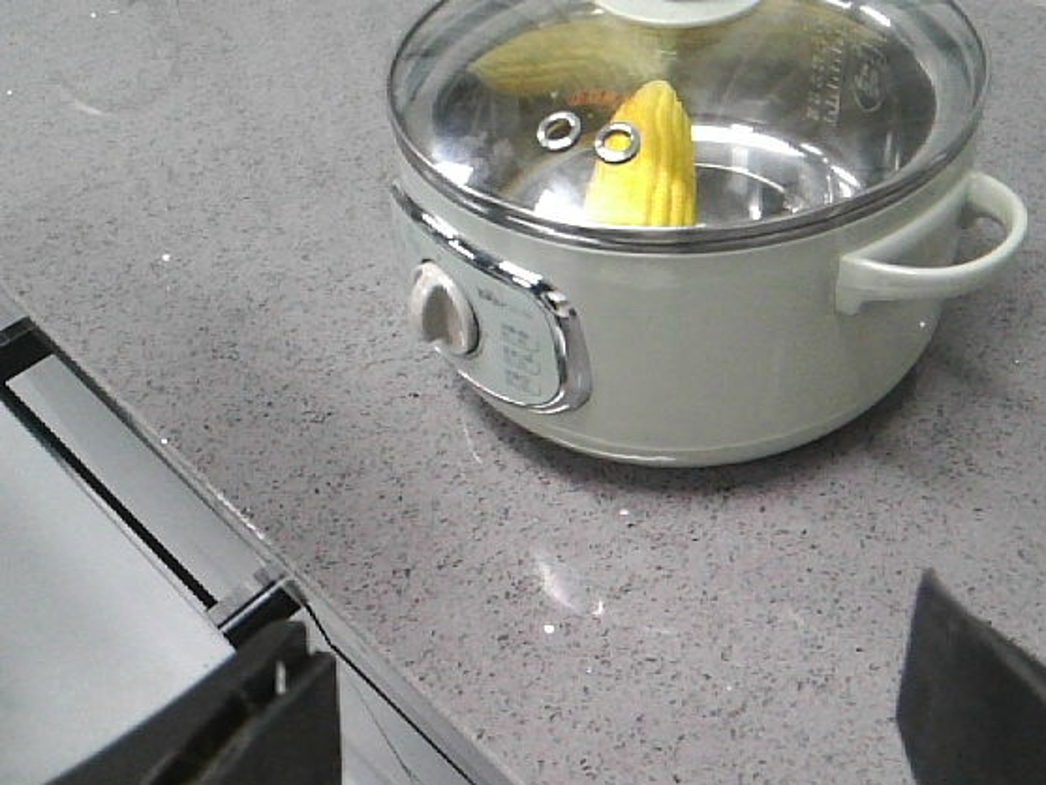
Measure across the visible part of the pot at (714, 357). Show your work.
Real span ≈ 23.2 cm
Opposite edges: (402, 233), (1028, 233)
Apparent span = 1028 − 402 = 626 px
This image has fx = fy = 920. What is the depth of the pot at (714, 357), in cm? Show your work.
Distance = focal length × real span ÷ apparent span = 920 × 23.2 ÷ 626 = 34.1 cm
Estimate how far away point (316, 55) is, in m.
0.70
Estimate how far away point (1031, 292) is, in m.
0.48
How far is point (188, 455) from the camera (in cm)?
44.5
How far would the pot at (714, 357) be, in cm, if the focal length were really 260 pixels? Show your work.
Distance = focal length × real span ÷ apparent span = 260 × 23.2 ÷ 626 = 9.6 cm
